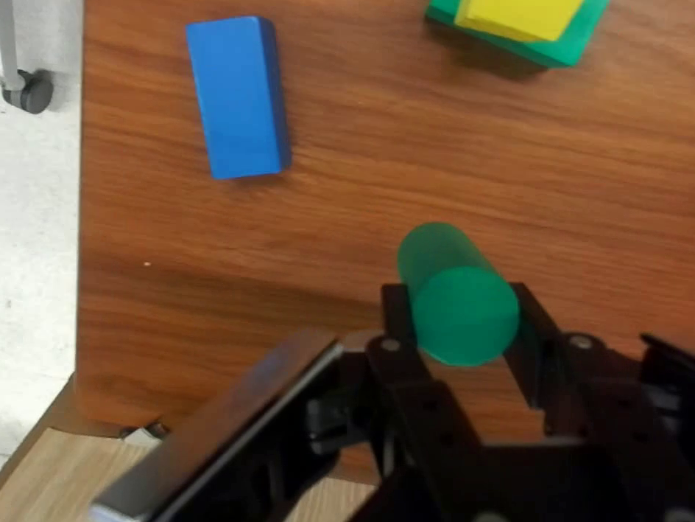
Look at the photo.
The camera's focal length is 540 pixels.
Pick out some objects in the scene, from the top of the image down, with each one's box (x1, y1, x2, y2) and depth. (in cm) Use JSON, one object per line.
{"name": "blue rectangular block", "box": [186, 16, 291, 179], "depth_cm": 20.1}
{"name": "black caster wheel", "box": [2, 70, 53, 114], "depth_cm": 94.8}

